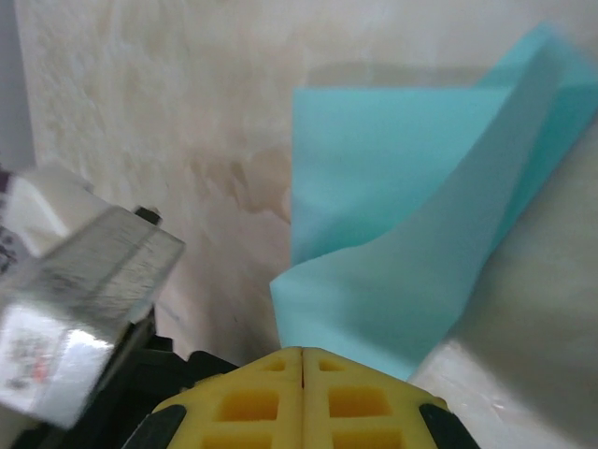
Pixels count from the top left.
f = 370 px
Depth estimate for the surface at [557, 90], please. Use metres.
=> 0.072
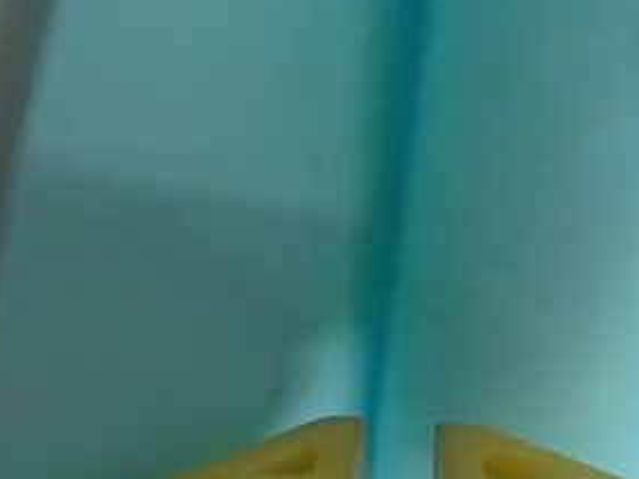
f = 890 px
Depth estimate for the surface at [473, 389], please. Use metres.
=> 0.097
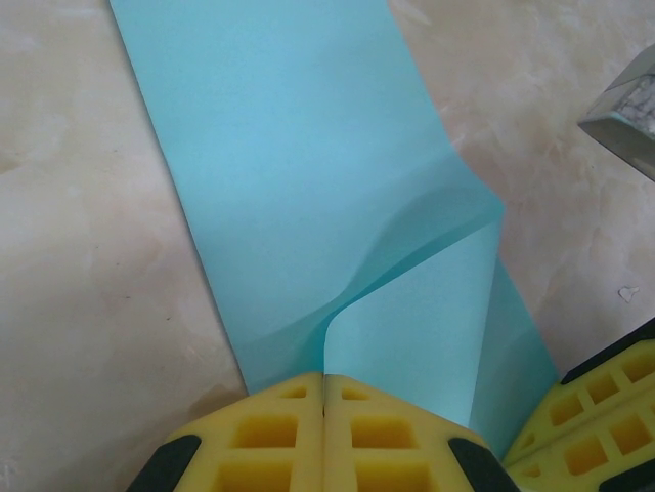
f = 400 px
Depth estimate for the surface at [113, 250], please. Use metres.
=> 0.090
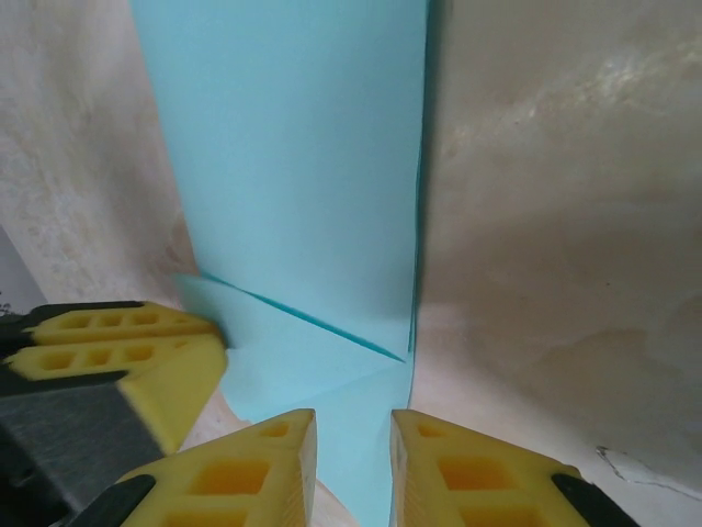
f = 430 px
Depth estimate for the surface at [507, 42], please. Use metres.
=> 0.063
